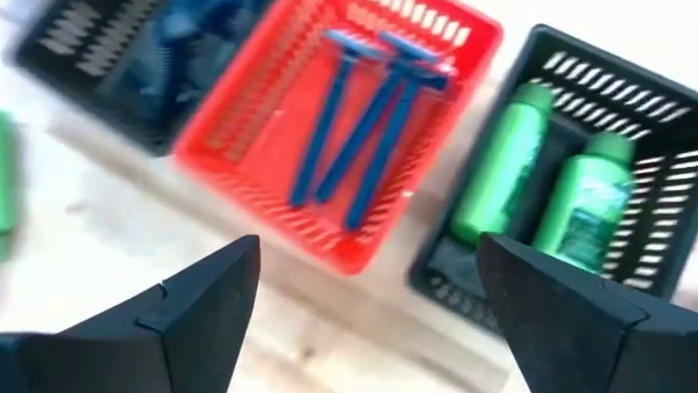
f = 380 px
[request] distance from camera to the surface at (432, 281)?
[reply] 202 mm
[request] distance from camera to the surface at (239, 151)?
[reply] 233 mm
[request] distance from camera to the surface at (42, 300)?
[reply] 237 mm
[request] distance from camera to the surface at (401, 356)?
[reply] 228 mm
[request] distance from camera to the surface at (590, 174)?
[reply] 214 mm
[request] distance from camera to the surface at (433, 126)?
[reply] 210 mm
